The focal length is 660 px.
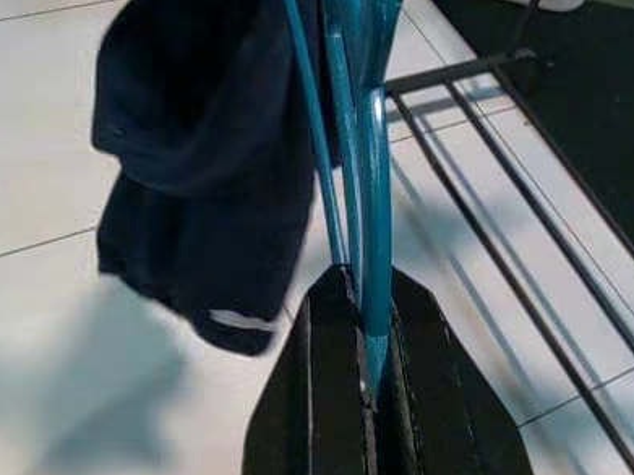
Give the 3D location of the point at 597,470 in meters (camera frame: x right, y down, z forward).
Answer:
(0.369, 0.307, 0.885)

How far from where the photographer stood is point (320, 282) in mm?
86

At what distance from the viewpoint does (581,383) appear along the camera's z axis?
0.938 metres

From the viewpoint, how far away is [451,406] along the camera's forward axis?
0.073 meters

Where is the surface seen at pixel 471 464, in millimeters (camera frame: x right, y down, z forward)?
(16, 23, 68)

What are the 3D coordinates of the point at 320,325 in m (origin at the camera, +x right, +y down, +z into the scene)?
(0.000, 0.011, 0.080)

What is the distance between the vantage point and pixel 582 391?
0.931 m

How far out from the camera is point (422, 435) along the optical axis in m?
0.070

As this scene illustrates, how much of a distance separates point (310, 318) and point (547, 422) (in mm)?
923

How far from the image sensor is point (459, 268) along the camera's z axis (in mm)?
1017

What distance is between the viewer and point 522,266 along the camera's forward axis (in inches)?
40.59

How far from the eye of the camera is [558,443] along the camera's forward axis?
90.0 cm

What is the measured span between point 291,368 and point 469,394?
0.81 inches

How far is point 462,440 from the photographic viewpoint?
7.0 cm

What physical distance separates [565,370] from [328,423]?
96.0 centimetres

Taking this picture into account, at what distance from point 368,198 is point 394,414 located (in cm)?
2.5
